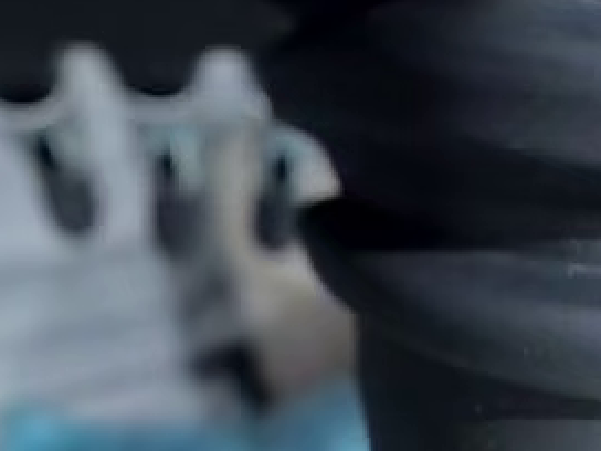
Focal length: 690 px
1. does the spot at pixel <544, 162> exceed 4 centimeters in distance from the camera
Yes
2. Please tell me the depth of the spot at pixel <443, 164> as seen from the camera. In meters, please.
0.070 meters
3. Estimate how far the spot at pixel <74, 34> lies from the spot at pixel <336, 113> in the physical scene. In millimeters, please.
49 millimeters
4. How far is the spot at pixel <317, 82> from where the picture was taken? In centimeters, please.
7.8 centimeters
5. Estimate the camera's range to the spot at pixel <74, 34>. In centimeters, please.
10.5 centimeters
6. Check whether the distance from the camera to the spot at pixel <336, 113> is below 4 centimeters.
No
